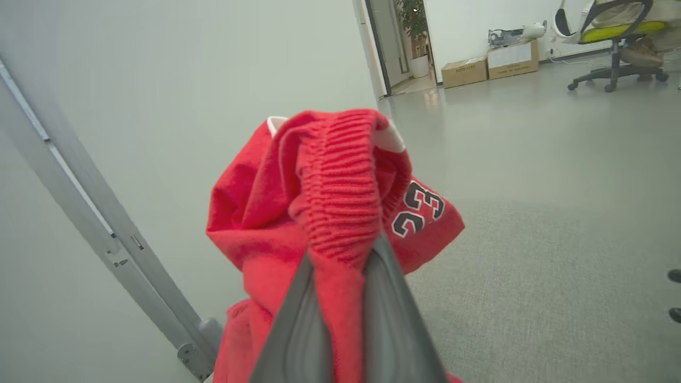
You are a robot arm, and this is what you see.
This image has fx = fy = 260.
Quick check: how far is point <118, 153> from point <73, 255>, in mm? I get 165 mm.
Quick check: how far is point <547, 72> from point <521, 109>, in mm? I get 1109 mm.
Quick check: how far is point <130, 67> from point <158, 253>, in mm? I get 322 mm.
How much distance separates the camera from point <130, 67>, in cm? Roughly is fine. Roughly 41 cm.
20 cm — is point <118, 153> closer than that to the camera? No.
